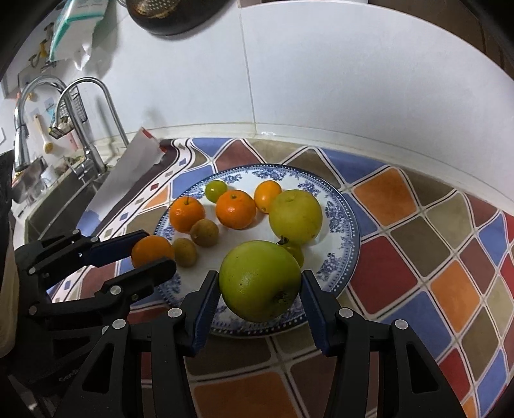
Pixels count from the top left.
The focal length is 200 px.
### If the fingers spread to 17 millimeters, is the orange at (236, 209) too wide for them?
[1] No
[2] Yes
2

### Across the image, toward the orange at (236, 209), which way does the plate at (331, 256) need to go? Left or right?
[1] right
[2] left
2

